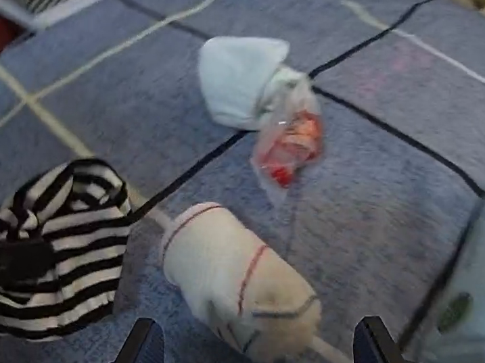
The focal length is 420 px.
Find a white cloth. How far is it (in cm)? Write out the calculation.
Location: (232, 279)
Endpoints: (170, 226), (306, 347)
Size in the image = sqrt((306 - 170)**2 + (347 - 226)**2) = 182 px
Real size ~ 8.3 cm
Depth = focal length * real size / size in the image = 420 * 8.3 / 182 = 19.2 cm
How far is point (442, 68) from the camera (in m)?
0.353
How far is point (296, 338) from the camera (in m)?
0.175
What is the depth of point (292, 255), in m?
0.230
